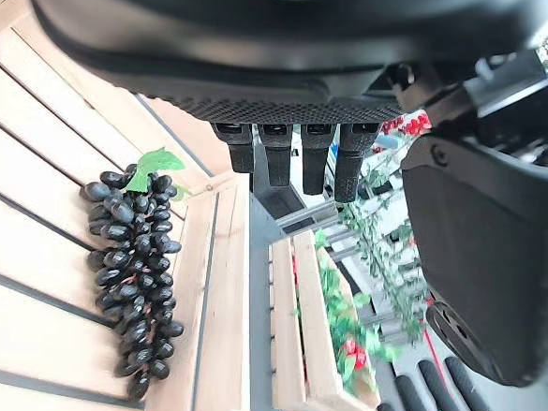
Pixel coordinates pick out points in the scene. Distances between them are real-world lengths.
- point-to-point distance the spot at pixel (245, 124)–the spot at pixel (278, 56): 6.0 centimeters
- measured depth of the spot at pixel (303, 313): 64.1 centimeters
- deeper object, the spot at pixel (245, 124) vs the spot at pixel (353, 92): the spot at pixel (245, 124)
